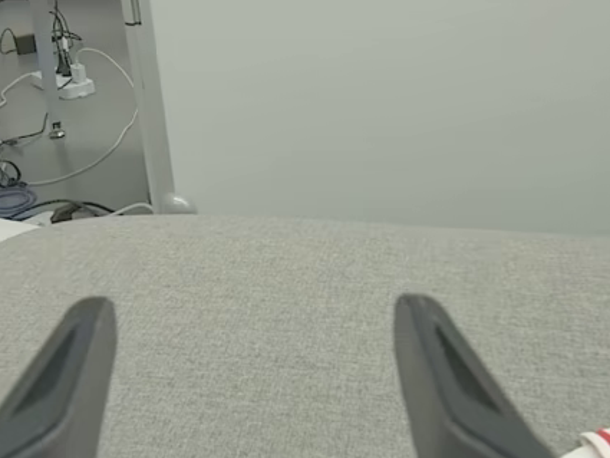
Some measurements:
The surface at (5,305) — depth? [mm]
Its depth is about 372 mm.

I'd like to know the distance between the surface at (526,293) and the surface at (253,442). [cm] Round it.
My estimate is 16 cm.

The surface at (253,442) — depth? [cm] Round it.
27 cm or so.

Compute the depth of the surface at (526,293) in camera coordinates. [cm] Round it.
Close to 35 cm.

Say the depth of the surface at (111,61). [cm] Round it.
That's 218 cm.

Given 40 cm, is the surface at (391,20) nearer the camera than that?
no

